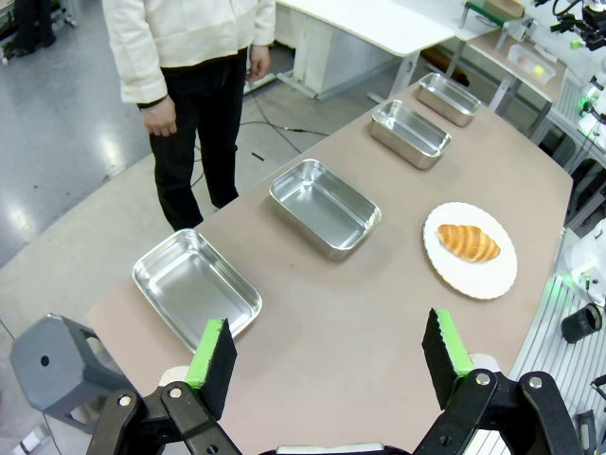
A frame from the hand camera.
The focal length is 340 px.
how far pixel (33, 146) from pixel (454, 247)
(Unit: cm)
about 247 cm
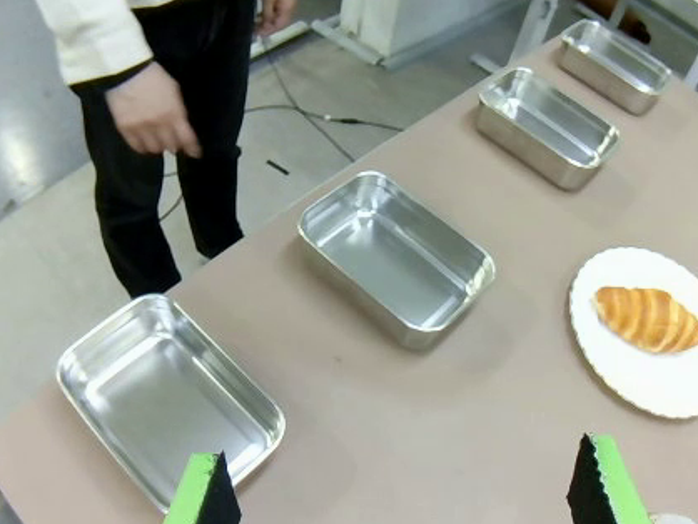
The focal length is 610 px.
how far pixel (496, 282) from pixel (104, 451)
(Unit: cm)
about 44 cm
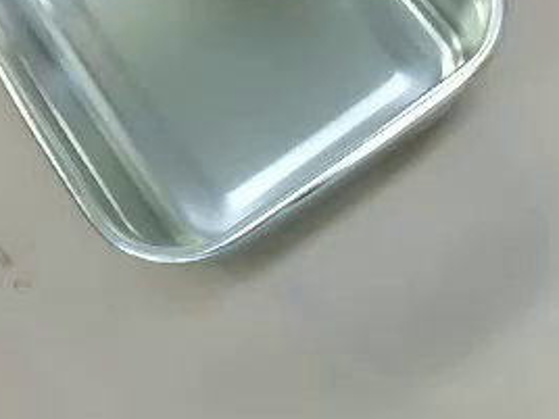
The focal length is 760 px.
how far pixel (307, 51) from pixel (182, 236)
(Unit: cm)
about 7 cm
